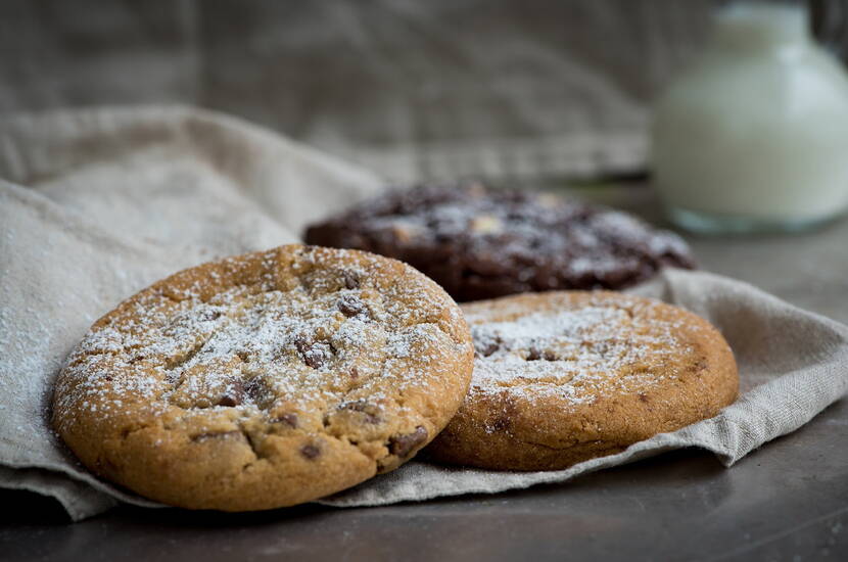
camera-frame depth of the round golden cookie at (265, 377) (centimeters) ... 25.6
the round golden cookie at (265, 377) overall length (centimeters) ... 7.4
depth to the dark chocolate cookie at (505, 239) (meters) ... 0.368
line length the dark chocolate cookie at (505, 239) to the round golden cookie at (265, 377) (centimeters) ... 12.5
